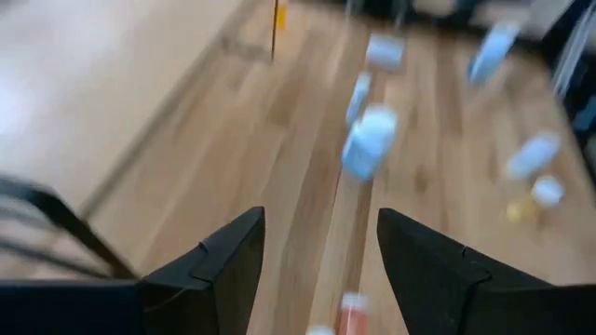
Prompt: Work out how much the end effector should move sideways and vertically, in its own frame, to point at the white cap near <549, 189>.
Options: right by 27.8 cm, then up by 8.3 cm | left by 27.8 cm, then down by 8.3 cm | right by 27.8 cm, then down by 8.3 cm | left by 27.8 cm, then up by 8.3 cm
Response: right by 27.8 cm, then down by 8.3 cm

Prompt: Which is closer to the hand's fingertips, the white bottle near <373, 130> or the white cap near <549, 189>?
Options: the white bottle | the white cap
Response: the white bottle

